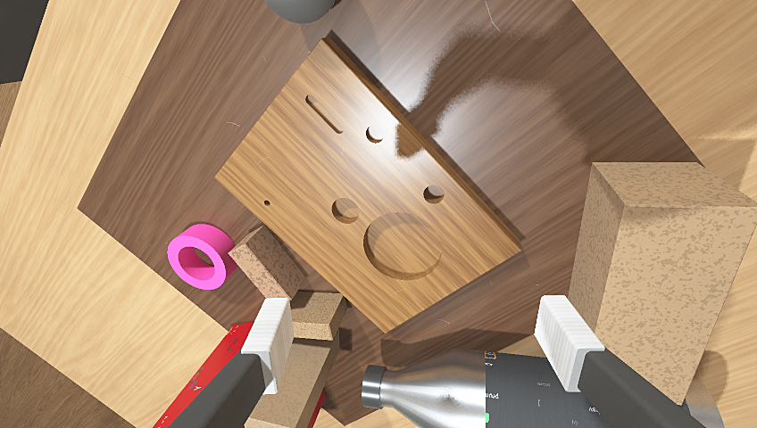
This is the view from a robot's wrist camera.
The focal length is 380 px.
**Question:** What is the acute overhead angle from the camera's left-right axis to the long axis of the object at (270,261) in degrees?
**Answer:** 56°

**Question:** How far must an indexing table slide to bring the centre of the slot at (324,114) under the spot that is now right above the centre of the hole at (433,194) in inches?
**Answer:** 3 inches

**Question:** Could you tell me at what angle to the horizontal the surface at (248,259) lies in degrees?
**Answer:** 0°

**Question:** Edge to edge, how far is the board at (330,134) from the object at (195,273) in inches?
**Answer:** 2 inches

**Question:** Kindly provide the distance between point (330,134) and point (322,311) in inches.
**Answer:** 5 inches

